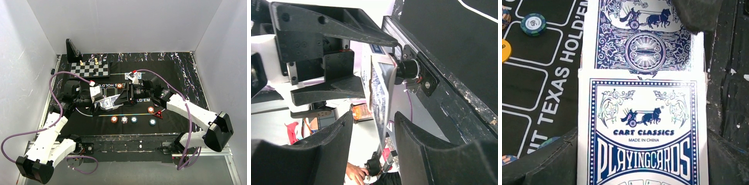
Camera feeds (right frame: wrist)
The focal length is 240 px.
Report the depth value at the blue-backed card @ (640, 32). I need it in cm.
13.3
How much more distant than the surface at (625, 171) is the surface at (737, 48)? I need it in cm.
32.5
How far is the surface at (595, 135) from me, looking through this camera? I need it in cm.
11.8
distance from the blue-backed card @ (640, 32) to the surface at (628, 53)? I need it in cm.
1.4
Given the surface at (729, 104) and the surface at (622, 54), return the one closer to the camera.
surface at (622, 54)
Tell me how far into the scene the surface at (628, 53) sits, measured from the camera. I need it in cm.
13.0
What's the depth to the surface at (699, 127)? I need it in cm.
11.7
